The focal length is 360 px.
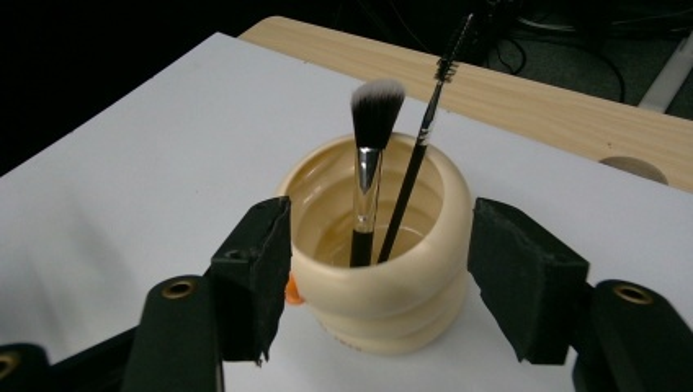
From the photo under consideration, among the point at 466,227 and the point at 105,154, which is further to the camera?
the point at 105,154

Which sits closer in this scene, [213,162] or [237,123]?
[213,162]

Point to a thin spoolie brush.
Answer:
(425, 129)

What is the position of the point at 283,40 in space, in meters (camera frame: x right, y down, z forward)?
(-0.092, -0.230, 0.523)

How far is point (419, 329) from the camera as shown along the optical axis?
0.181 meters

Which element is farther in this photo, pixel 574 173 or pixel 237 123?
pixel 237 123

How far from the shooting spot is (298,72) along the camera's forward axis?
0.424m

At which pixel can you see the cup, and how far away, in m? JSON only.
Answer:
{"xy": [380, 325], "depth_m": 0.168}

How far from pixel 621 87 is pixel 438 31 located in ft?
2.100

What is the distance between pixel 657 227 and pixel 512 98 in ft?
0.575

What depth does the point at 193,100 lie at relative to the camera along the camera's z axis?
1.451ft

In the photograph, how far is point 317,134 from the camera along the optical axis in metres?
0.350

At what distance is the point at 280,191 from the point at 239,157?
0.194 m

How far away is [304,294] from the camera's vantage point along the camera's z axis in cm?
15.6

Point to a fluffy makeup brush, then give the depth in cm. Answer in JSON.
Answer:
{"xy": [375, 139], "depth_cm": 17.6}

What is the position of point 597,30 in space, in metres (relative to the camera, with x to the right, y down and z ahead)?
(0.918, -0.606, 1.288)

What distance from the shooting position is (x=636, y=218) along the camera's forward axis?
9.12 inches

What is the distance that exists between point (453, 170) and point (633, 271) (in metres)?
0.143

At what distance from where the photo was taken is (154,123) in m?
0.431

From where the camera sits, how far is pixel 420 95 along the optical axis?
15.03 inches
